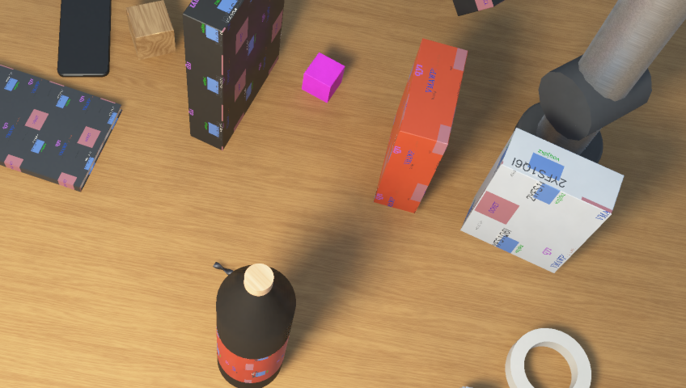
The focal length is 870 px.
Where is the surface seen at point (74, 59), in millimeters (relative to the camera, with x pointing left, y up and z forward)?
(409, 205, 1321)

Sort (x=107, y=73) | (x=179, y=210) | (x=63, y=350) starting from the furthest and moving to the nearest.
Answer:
(x=107, y=73) → (x=179, y=210) → (x=63, y=350)

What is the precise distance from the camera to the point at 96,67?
131.9 centimetres

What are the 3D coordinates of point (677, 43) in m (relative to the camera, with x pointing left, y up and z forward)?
(-0.577, 0.260, 1.494)

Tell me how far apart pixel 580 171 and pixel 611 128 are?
33.0cm

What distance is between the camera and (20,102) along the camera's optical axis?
1269 mm

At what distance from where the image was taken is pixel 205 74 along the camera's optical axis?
113.0cm

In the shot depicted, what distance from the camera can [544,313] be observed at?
1.245 meters

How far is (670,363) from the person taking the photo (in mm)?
1235

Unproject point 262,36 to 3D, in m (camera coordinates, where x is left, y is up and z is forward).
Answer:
(0.113, 0.221, 1.217)

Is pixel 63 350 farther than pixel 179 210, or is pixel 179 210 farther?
pixel 179 210

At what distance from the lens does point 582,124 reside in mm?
1184

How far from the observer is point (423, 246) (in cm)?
126.7

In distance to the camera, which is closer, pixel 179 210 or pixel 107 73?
pixel 179 210

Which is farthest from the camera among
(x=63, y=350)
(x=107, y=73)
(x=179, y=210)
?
(x=107, y=73)

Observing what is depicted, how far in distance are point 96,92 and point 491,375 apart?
71.4 cm

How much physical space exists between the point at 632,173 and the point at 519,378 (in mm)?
406

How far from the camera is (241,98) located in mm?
1259

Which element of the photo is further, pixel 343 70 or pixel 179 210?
pixel 343 70

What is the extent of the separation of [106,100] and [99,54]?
89 mm

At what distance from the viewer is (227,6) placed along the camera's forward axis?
1.046m

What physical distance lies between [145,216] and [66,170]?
0.422 feet

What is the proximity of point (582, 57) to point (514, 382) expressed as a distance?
1.475ft
